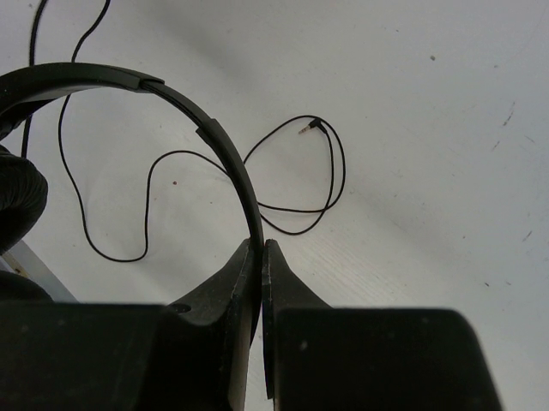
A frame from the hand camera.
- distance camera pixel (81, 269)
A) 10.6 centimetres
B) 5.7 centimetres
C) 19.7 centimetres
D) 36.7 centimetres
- D
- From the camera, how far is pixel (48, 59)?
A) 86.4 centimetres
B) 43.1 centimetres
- B
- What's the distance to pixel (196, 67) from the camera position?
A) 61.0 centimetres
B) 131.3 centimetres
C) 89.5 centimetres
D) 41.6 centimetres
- D
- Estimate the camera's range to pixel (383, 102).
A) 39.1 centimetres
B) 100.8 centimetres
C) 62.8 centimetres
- A
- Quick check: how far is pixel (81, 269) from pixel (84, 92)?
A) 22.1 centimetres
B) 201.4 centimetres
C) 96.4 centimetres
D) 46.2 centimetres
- A
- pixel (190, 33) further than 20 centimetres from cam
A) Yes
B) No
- A
